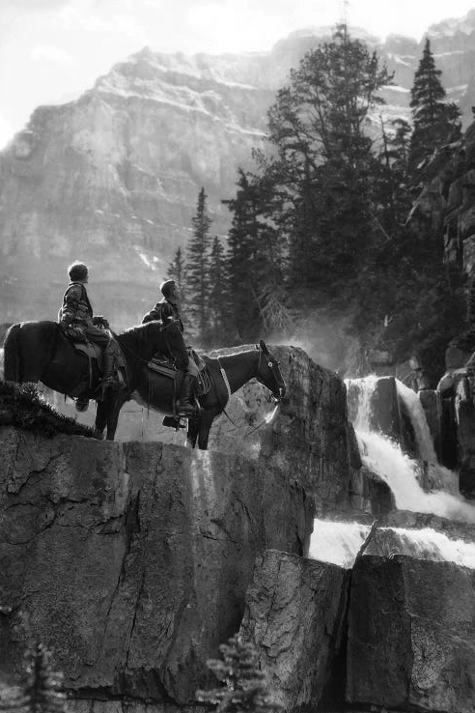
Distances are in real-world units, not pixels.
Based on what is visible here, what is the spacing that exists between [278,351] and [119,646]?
1628 centimetres

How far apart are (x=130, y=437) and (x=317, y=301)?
2457 centimetres

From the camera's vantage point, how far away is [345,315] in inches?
1907

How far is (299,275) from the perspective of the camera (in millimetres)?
50624

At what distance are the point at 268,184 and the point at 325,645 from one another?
144ft

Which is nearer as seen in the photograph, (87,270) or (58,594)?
(58,594)

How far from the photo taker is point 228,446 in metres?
25.5

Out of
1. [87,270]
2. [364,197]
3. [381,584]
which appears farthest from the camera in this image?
[364,197]

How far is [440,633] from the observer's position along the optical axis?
12.6 meters

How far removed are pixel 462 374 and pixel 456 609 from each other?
72.9ft

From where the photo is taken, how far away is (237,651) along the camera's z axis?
21.0 ft

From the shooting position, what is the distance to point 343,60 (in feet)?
177

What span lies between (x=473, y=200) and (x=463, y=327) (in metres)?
7.71

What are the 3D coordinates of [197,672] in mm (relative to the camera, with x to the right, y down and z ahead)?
(-518, 4086, 11496)

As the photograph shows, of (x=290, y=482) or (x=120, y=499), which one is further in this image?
(x=290, y=482)

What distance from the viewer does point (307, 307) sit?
50.0 metres

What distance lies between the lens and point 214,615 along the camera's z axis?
476 inches

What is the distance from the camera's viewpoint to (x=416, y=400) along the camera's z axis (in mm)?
34697

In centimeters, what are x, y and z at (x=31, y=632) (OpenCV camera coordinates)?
(-254, 339, 1095)

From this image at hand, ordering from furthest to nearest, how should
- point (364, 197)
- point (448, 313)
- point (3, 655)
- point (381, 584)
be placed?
point (364, 197), point (448, 313), point (381, 584), point (3, 655)

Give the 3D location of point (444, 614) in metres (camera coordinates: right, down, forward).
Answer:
(3.00, 3.75, 12.91)

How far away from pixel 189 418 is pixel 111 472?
138 inches

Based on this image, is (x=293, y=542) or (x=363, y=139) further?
(x=363, y=139)
